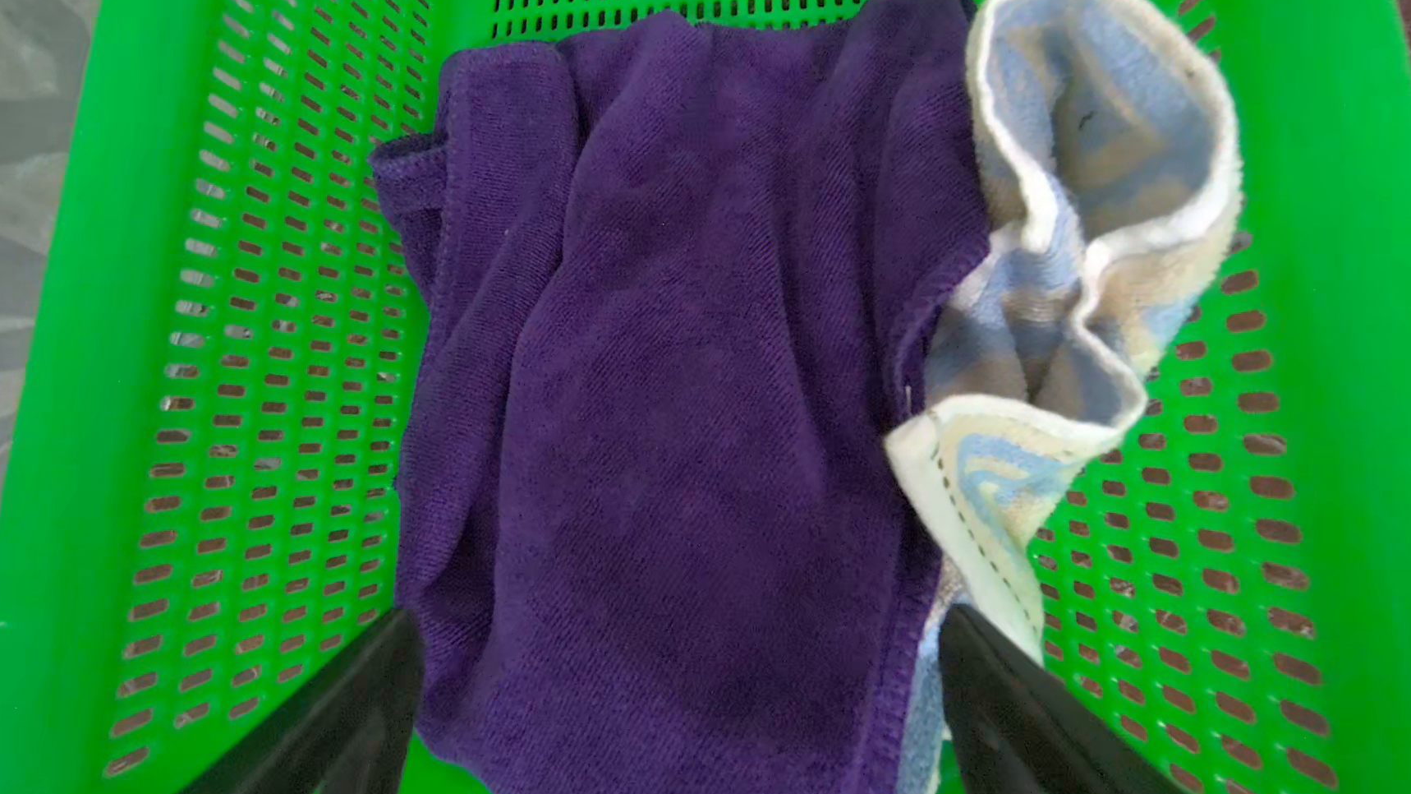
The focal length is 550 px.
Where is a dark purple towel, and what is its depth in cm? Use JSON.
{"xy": [685, 211], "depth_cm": 16.9}
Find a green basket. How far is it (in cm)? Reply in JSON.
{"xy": [1254, 557], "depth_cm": 10.3}
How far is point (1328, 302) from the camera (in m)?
0.09
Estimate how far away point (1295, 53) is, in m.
0.10
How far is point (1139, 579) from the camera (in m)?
0.13
